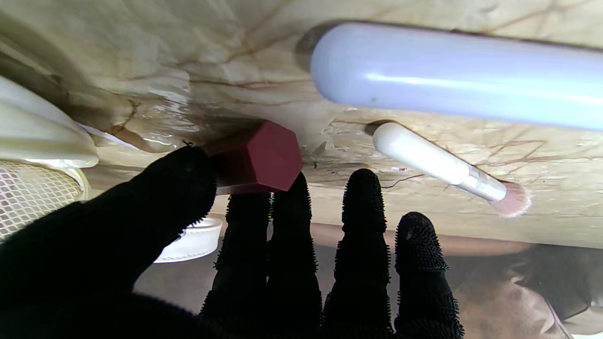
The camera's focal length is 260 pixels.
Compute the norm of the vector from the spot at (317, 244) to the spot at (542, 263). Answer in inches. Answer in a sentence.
In the real scene, the spot at (317, 244) and the spot at (542, 263) are separated by 13 inches, point to point.

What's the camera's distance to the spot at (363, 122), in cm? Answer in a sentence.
In this image, the depth of the spot at (363, 122) is roughly 9 centimeters.

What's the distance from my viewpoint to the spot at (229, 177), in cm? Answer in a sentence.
The distance between the lens and the spot at (229, 177) is 9 centimeters.

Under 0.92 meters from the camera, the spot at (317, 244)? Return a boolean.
true

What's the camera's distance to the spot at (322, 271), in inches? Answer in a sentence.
The camera sees the spot at (322, 271) at a depth of 14 inches.

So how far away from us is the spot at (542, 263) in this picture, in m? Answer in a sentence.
The spot at (542, 263) lies at roughly 0.39 meters from the camera.

